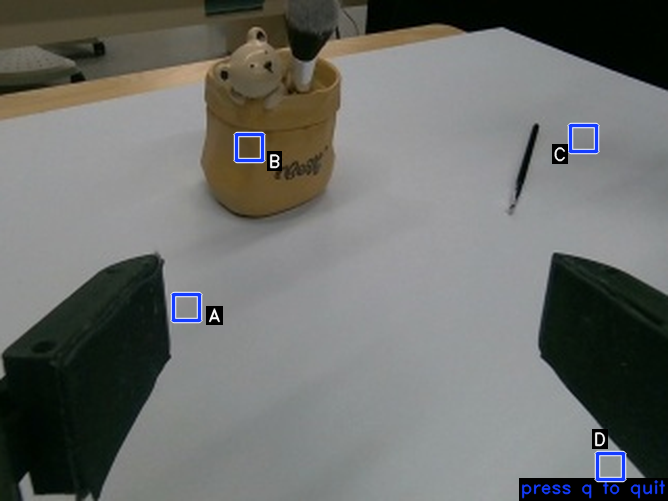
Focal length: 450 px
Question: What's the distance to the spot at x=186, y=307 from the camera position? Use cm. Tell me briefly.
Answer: About 22.4 centimetres from the camera.

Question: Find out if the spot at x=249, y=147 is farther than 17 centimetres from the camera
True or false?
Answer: true

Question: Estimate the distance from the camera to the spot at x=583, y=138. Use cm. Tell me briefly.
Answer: 41.4 centimetres from the camera.

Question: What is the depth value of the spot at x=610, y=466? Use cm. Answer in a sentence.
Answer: The spot at x=610, y=466 sits about 19.1 centimetres away.

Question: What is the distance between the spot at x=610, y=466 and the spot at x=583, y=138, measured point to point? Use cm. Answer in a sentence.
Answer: The distance is about 31.1 centimetres.

